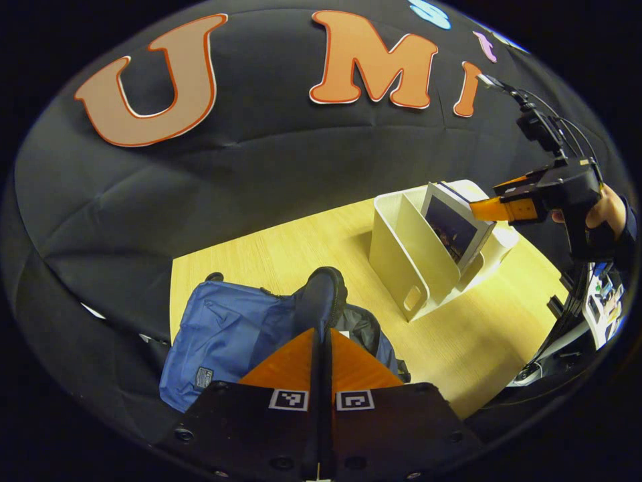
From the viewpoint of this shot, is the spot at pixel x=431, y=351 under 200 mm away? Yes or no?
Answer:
no
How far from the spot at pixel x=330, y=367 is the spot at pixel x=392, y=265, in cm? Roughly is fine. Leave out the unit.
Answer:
38
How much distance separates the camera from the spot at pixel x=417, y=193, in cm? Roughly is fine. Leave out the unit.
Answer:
49
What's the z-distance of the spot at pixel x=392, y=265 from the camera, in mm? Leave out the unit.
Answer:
445
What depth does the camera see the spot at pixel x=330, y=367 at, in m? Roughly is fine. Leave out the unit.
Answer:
0.09
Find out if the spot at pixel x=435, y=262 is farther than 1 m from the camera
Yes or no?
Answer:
no
